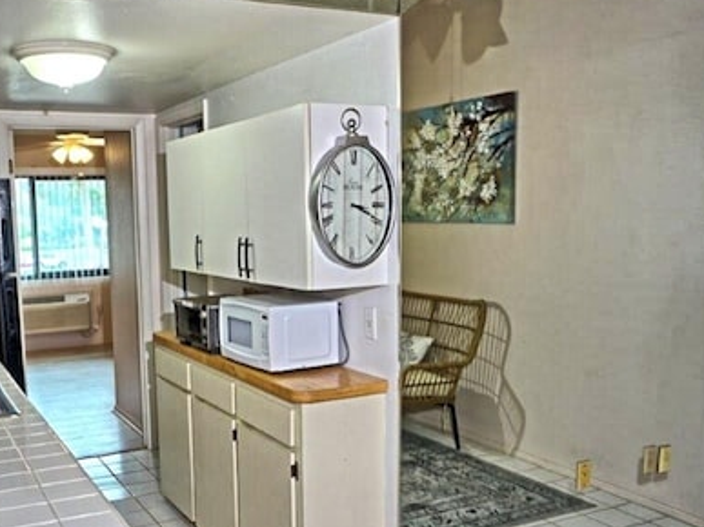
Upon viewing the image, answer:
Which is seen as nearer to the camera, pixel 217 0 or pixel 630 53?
pixel 217 0

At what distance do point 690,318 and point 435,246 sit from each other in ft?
3.84

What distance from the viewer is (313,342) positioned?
2.89 m

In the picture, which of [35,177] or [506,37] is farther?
[35,177]

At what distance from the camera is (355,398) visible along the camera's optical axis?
8.78 feet

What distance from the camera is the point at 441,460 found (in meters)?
3.76

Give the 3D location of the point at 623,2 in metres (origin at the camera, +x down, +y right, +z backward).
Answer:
(-1.20, 1.23, -3.78)

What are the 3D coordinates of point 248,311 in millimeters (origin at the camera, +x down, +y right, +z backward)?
(184, -397, -2917)

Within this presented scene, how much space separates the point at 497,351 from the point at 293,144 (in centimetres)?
203

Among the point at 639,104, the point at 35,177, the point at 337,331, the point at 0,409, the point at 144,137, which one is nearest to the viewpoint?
the point at 0,409

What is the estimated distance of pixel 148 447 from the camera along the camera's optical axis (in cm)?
473

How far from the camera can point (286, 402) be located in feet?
8.66

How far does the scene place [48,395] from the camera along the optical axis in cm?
616

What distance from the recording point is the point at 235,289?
389cm

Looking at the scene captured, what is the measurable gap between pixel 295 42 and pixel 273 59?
0.99ft

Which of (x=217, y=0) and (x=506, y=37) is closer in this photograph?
(x=217, y=0)

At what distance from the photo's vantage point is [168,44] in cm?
286

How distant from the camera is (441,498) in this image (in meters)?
3.55

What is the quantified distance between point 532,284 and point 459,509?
1.28 m

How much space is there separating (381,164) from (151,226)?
2.47 m

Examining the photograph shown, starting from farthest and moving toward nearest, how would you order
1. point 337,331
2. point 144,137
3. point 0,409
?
point 144,137 → point 337,331 → point 0,409

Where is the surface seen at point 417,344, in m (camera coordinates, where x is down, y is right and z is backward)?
(0.36, 0.29, -3.49)

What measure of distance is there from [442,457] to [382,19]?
6.94 feet
